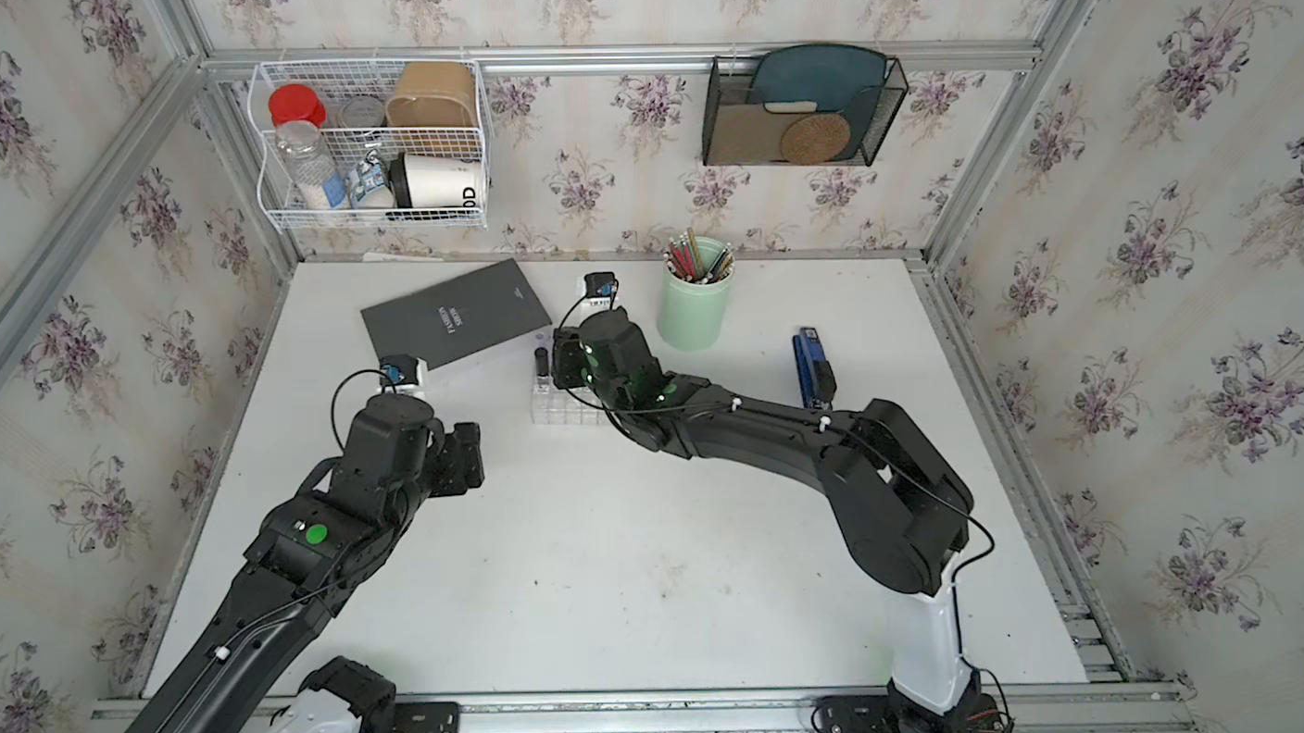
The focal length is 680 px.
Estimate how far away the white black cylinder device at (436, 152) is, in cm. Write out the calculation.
Actual size ≈ 9.7 cm
Opposite edges: (401, 151), (470, 153)
Apparent size = √((470 − 401)² + (153 − 151)²) = 69 px
Distance = focal length × actual size / apparent size = 680 × 9.7 / 69 = 95.6 cm
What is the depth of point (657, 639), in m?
0.818
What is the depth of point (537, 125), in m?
1.080
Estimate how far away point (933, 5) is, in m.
0.937
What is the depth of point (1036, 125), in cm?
101.6
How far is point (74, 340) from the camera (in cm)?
75.8
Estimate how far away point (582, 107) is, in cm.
106.1
